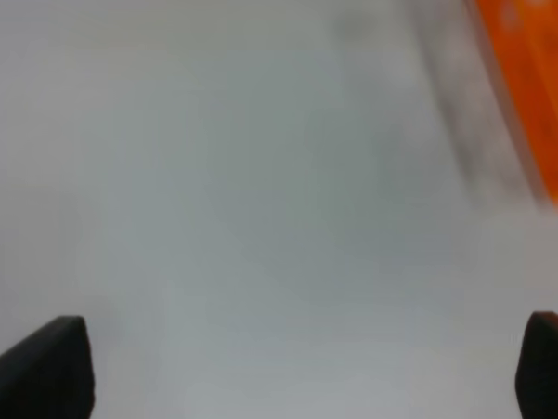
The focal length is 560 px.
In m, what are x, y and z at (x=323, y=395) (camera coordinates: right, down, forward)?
(0.025, 0.105, 0.319)

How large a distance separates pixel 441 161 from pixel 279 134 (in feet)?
0.32

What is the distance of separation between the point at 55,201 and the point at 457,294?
24.5 centimetres

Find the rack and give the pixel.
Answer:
(538,74)

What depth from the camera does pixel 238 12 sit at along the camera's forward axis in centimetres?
36.4

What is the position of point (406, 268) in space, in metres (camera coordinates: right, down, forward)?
(0.073, 0.034, 0.325)

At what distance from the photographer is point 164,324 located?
332 mm

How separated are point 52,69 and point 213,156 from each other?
12.0 centimetres

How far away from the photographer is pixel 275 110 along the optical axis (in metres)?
0.35

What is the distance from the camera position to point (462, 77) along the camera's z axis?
34.1 centimetres

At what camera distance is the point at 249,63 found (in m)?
0.36

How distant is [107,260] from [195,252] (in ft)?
0.17

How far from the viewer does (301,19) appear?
359mm

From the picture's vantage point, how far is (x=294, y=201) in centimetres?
33.9

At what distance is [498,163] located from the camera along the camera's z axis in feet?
1.09
